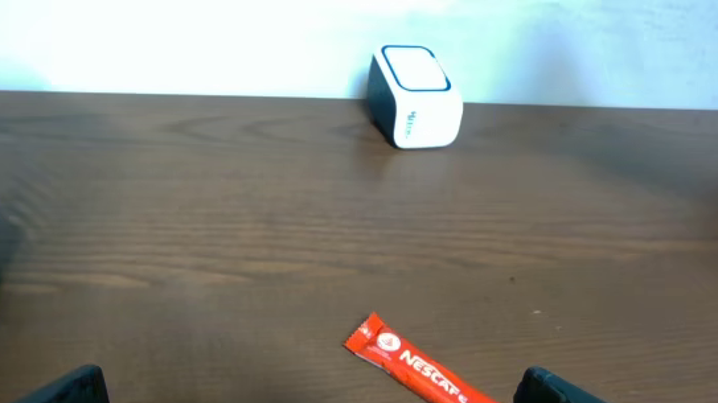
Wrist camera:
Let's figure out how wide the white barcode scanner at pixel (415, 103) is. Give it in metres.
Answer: Roughly 0.115 m
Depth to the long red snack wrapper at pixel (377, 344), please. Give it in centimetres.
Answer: Roughly 28.2 cm
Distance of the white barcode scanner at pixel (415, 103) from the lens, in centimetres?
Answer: Roughly 48.1 cm
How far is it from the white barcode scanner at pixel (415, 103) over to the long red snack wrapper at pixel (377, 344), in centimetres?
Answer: Roughly 30.7 cm
